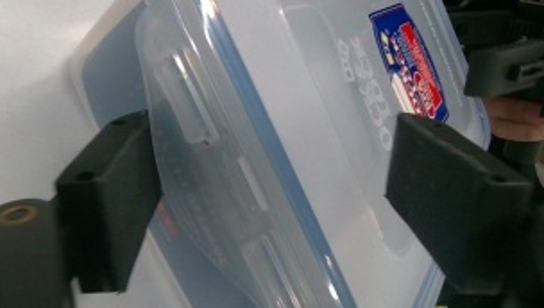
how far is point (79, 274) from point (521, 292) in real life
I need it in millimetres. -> 81 millimetres
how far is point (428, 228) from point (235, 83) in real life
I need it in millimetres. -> 56 millimetres
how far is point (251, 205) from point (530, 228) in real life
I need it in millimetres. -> 53 millimetres
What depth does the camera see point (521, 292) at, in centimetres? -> 7.3 centimetres
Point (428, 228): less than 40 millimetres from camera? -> no
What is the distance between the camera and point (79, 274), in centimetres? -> 6.9 centimetres
